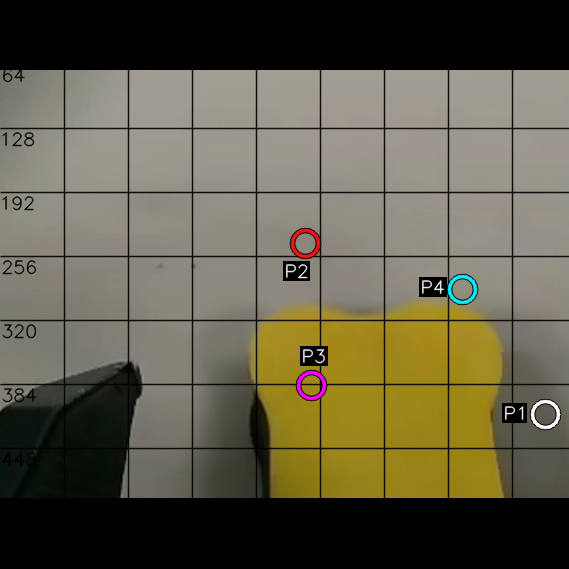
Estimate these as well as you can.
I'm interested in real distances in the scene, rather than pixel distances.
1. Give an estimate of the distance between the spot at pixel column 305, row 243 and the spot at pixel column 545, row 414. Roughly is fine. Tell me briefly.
Roughly 0.05 meters in a straight line.
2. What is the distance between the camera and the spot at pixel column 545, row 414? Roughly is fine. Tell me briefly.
Looks like 0.12 meters.
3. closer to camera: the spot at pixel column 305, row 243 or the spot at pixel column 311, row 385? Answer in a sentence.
The spot at pixel column 311, row 385 is closest.
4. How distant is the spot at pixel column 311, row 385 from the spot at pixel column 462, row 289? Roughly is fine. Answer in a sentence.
I'd say 0.04 meters.
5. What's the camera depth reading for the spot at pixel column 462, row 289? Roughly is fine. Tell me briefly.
0.13 meters or so.
